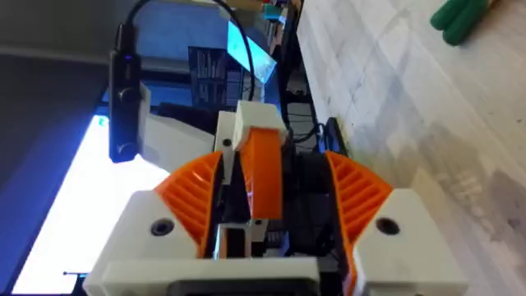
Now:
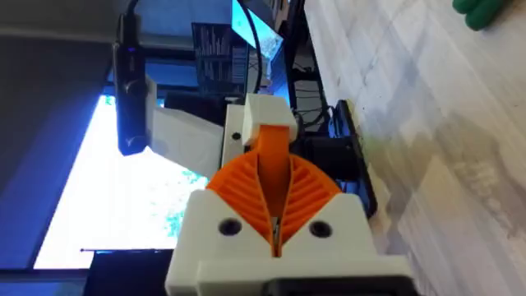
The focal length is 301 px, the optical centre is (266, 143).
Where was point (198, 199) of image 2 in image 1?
moved
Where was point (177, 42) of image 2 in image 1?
[174, 65]
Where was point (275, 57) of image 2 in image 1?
[269, 80]
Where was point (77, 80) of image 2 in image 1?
[72, 99]
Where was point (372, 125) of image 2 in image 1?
[361, 140]
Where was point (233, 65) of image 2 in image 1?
[227, 88]
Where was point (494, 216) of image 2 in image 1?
[476, 222]
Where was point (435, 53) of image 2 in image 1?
[417, 69]
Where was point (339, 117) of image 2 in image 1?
[329, 134]
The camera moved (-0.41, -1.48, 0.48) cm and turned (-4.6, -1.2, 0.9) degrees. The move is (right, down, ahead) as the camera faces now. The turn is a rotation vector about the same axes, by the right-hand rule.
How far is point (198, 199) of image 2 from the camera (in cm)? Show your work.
Same point in image 1: it moved, so can't triangulate
Depth by eye ≈ 14.4 cm
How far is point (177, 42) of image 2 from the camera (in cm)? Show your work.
Same point in image 1: (174, 65)
Lens distortion: small
With the camera's turn undone = (174, 65) rotated by (4.6, 1.2, -0.9) degrees = (177, 41)
Disparity in y = 41 - 42 = -1 px, too small to triangulate
Depth by eye ≈ 338.4 cm
